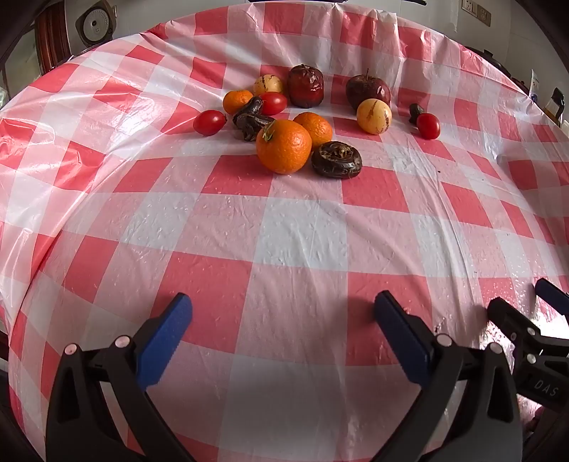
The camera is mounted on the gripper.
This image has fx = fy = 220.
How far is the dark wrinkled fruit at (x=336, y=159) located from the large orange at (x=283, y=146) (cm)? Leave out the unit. 4.4
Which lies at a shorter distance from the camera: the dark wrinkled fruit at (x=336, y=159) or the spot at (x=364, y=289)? spot at (x=364, y=289)
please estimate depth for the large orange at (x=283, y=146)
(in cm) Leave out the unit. 14.8
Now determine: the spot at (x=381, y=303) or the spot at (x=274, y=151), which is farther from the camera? spot at (x=274, y=151)
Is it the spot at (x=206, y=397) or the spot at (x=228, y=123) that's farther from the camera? spot at (x=228, y=123)
